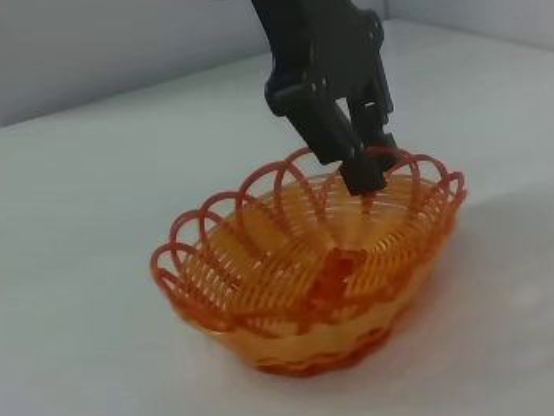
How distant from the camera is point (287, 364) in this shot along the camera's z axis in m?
0.39

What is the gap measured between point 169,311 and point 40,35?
0.46 m

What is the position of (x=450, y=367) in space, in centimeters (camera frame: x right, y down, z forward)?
(6.9, 6.4, 38.4)

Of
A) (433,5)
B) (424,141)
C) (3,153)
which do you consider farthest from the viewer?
(433,5)

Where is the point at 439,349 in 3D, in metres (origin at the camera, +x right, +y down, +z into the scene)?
(0.068, 0.059, 0.399)

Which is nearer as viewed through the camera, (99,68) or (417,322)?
(417,322)

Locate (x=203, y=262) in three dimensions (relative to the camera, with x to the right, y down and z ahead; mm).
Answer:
(-34, 25, 441)

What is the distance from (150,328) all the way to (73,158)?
30.7 centimetres

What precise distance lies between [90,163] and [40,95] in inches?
7.37

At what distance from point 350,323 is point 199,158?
0.31 metres

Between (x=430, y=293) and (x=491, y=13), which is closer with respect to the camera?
(x=430, y=293)

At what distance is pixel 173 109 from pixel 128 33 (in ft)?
0.38

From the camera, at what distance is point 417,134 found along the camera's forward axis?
64.8 cm

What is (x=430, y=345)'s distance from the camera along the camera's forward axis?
15.79 inches

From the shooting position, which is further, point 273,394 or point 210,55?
point 210,55

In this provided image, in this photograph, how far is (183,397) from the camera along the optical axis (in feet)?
1.29

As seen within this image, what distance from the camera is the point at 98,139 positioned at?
2.508ft

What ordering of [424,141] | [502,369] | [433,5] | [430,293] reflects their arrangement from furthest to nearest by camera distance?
[433,5]
[424,141]
[430,293]
[502,369]

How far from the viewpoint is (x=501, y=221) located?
0.50m

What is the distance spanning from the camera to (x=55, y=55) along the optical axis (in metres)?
0.86

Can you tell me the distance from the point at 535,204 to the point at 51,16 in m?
0.50

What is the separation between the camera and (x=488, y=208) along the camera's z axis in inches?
20.47

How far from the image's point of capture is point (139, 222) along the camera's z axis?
583 millimetres
